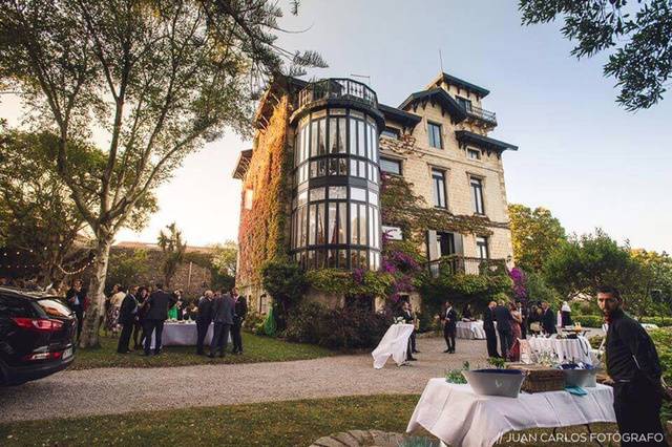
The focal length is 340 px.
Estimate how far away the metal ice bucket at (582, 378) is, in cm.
320.3
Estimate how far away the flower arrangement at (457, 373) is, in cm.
340.2
